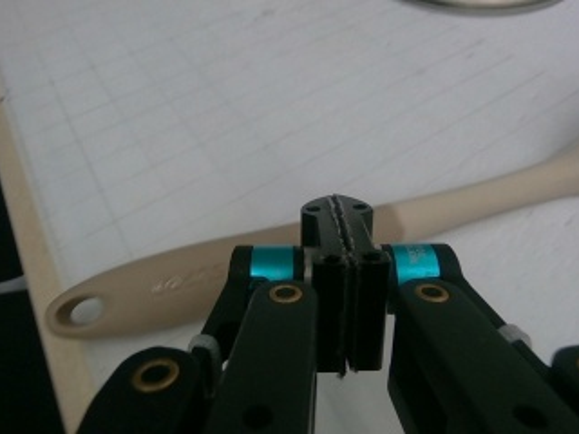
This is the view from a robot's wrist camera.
In terms of depth, which comes first from the camera: pixel (422, 250) or pixel (132, 194)?
1: pixel (422, 250)
2: pixel (132, 194)
Answer:
1
Now find how far pixel (567, 266) is from pixel (422, 250).
1: 91 millimetres
2: 158 millimetres
Answer:
1
depth from camera for pixel (185, 266)
1: 28 millimetres
2: 109 millimetres
3: 55 millimetres
4: 14 millimetres
Answer:
2
